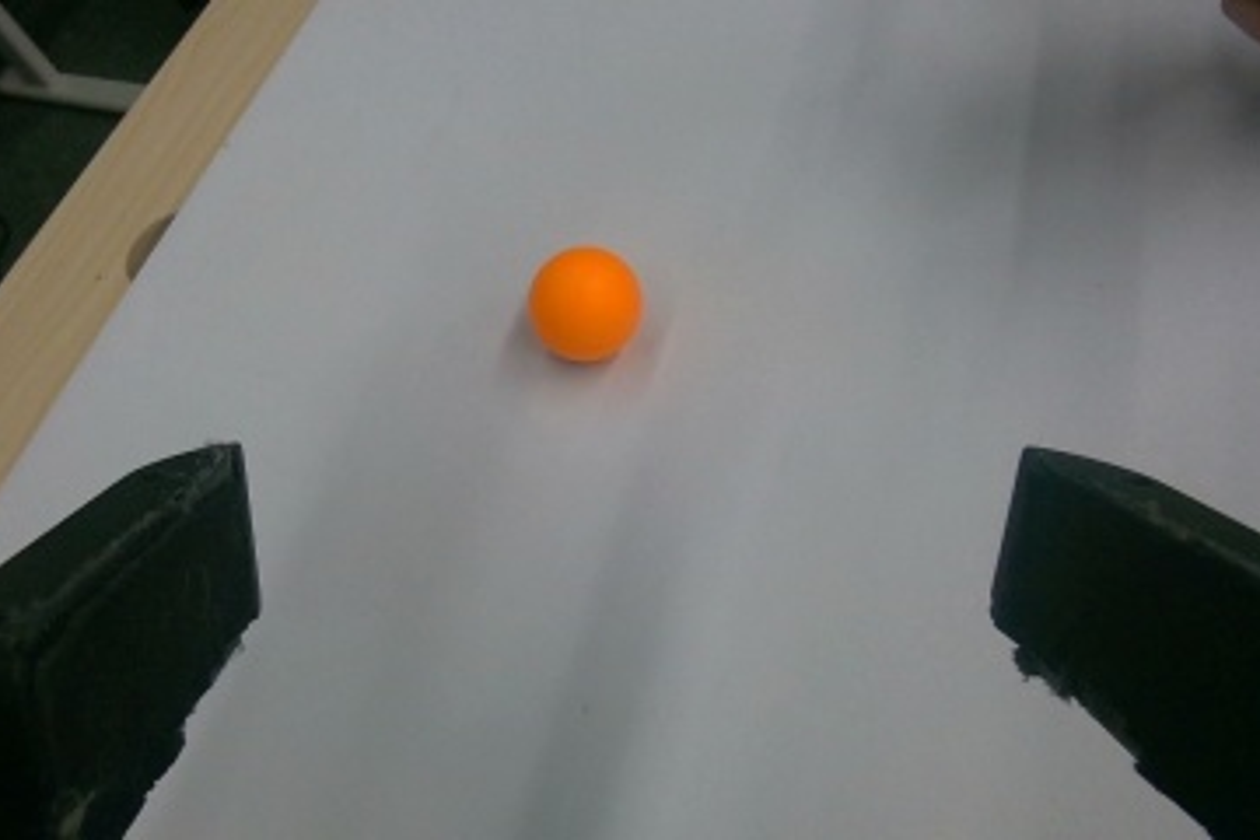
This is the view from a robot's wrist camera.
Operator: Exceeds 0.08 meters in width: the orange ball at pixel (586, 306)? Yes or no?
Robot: No.
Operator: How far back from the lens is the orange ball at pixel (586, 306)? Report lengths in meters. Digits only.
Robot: 0.258
